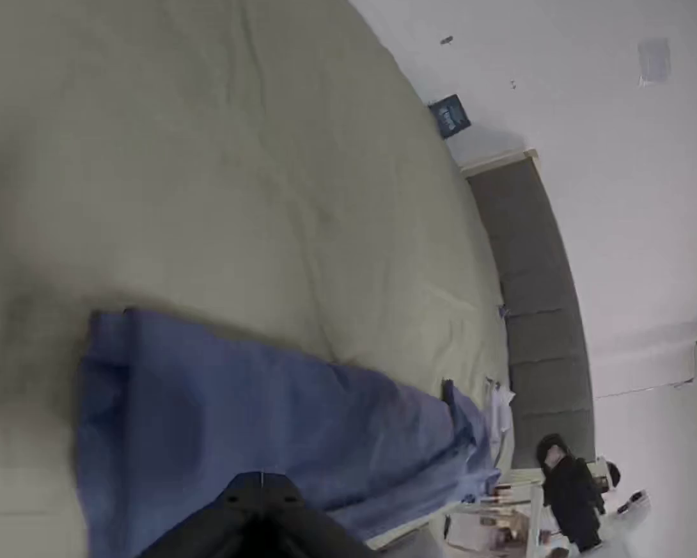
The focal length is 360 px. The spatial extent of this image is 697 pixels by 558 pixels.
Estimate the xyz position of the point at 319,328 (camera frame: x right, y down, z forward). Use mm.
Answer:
(-20, 34, 246)

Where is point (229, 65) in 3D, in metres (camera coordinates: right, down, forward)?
(-0.077, -0.158, 0.226)

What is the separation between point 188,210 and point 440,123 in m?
1.353

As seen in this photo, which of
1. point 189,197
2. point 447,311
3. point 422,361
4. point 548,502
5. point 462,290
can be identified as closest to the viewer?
point 189,197

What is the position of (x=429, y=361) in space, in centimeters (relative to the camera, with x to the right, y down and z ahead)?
(10.6, 10.3, 45.4)

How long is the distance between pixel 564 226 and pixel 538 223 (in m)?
0.907

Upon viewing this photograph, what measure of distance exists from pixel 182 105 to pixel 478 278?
90.4 centimetres

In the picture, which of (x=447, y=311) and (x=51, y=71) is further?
(x=447, y=311)

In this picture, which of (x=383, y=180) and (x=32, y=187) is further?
(x=383, y=180)

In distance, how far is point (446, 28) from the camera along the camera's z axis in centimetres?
95.5

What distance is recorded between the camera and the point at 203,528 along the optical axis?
0.209ft

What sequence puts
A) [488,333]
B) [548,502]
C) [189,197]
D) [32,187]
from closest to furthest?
[32,187] < [189,197] < [548,502] < [488,333]

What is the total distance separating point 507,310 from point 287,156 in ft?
3.572

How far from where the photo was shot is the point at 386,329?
0.348 meters

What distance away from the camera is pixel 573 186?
63.59 inches

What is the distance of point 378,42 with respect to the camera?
857mm

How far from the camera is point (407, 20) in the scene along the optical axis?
0.930 m

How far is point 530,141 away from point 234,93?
1.508 metres

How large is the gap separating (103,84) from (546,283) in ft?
4.226

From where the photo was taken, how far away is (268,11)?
0.314 metres

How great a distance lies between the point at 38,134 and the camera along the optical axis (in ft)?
0.341

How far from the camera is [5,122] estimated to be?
0.298 feet

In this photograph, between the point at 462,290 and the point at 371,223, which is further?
the point at 462,290
